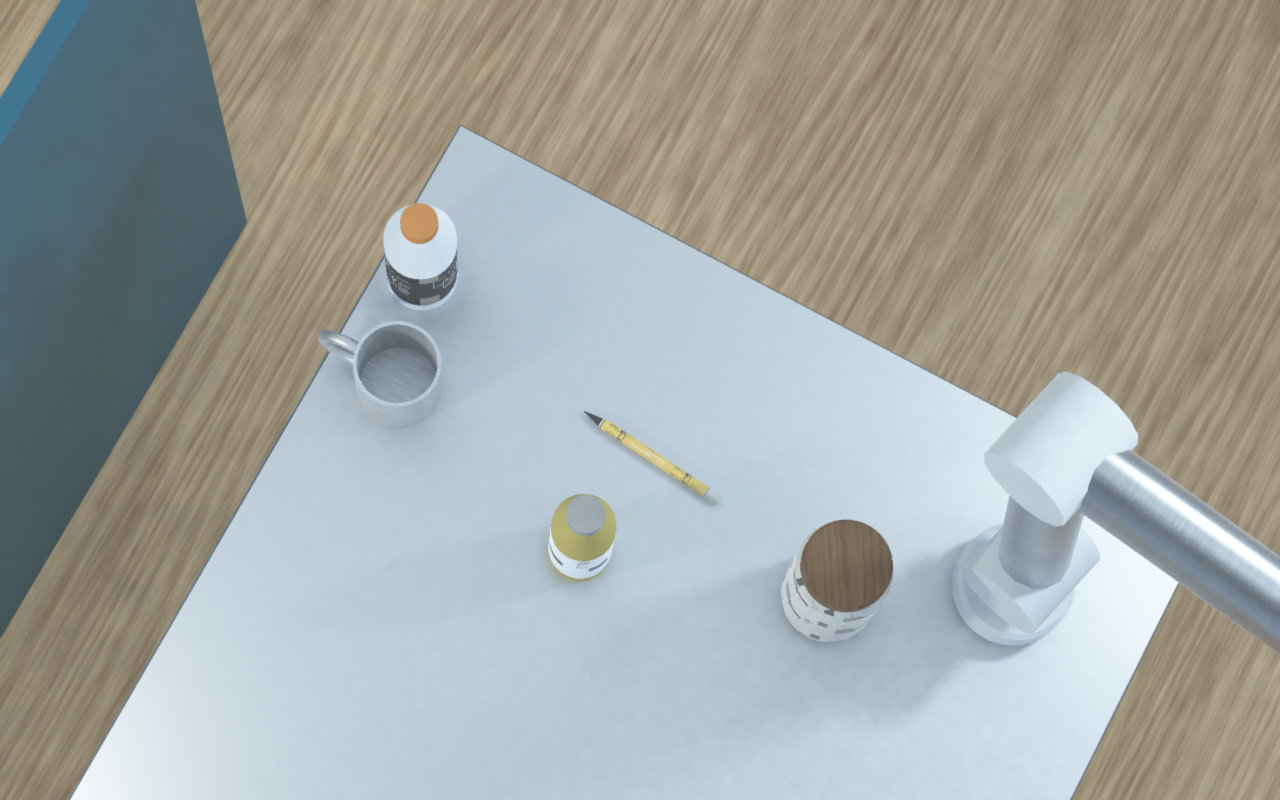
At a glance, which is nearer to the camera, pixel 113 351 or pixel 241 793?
pixel 241 793

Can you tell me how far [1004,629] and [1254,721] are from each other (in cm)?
88.1

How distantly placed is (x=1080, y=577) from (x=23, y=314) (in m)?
0.95

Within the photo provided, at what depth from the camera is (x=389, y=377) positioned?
263.2cm

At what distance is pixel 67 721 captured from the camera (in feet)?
10.84

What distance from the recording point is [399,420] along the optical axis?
259.8 cm

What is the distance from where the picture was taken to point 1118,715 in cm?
336.3

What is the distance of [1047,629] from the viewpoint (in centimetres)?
258.2

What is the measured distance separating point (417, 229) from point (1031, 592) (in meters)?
0.56

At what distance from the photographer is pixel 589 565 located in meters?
2.54

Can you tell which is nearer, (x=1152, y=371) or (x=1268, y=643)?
(x=1268, y=643)

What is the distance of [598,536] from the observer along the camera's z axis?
2.49 m

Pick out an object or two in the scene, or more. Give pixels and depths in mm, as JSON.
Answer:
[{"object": "jar", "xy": [837, 580], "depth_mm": 2470}]

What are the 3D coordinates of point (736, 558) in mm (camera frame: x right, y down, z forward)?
(79, 130, 2616)

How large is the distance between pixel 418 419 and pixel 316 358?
2.674 ft

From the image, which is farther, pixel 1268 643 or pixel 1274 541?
pixel 1274 541

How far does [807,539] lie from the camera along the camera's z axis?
2.50m

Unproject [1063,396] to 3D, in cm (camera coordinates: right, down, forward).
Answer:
(29.5, -0.2, 222.1)
